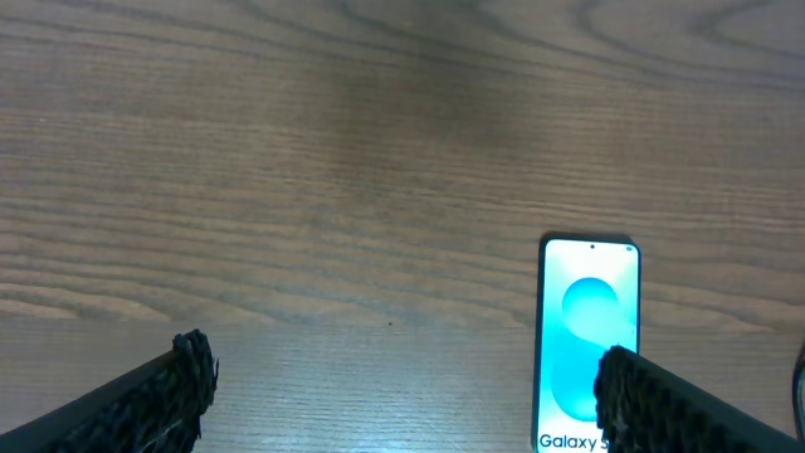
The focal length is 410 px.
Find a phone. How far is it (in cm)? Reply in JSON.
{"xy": [588, 293], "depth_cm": 29.7}
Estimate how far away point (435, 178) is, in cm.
30.4
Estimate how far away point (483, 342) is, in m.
0.30
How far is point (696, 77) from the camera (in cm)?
32.9
